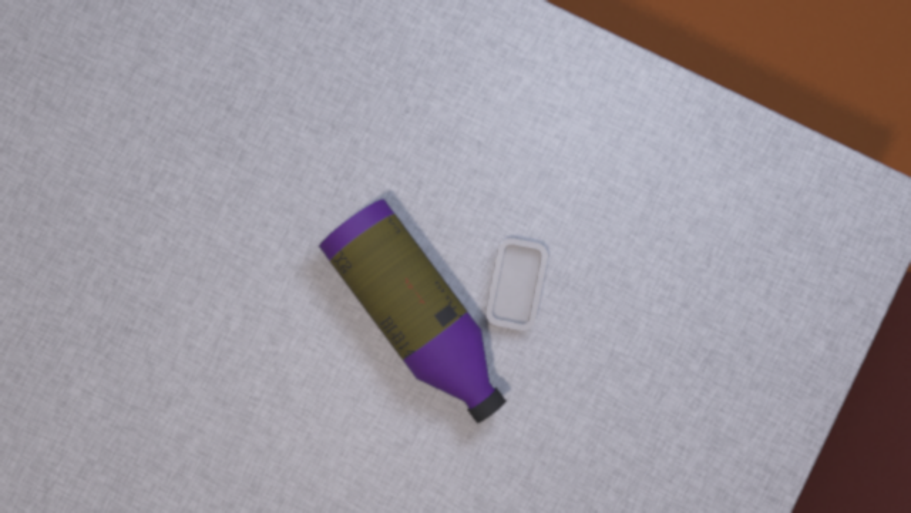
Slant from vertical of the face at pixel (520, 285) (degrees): 90
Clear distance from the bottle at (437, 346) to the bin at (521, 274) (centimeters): 1.2
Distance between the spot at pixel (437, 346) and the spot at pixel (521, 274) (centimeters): 10.6
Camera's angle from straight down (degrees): 2
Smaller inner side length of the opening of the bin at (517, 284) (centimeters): 3.1
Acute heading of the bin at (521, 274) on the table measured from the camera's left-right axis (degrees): 79
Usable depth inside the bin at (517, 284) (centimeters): 1.1
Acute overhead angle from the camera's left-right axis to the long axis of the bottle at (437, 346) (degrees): 53
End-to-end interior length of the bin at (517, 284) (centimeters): 6.3
